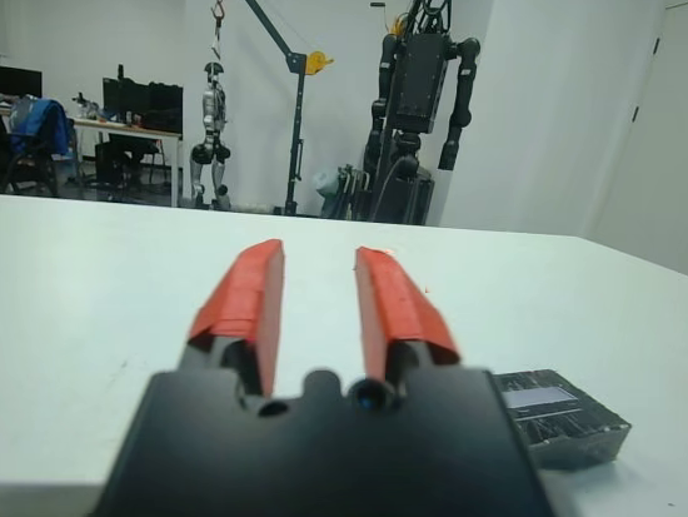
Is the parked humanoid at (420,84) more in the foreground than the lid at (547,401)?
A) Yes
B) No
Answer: B
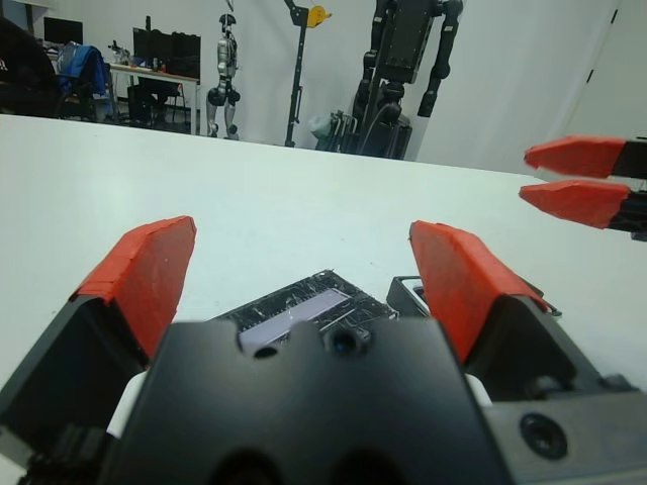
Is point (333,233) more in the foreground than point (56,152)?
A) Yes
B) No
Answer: A
